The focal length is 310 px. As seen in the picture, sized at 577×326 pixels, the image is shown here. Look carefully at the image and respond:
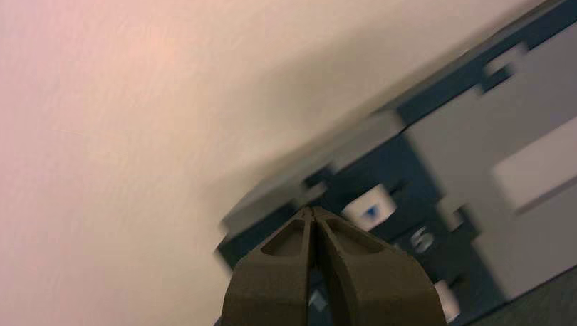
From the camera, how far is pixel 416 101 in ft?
0.459

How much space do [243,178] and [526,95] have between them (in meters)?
0.179

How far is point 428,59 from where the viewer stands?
219mm

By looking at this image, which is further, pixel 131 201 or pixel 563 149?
pixel 131 201

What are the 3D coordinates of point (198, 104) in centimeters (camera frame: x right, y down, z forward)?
(-6.8, -4.4, 23.4)

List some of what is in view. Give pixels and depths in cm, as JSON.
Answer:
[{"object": "top slider", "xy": [369, 208], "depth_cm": 14.5}]

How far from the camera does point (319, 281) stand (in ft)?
0.495

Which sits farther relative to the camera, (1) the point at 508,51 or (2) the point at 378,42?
(2) the point at 378,42

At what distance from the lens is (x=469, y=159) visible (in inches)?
5.57

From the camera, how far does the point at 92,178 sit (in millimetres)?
245

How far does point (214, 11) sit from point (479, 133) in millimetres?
191

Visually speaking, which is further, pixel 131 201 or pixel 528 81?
pixel 131 201

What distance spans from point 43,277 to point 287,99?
0.827ft

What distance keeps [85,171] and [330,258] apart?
8.88 inches

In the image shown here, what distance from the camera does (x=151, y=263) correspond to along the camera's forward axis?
251 millimetres

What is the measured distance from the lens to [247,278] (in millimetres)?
75

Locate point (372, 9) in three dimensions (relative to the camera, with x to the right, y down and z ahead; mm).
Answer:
(59, -109, 218)

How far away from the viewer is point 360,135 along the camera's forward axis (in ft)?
0.469
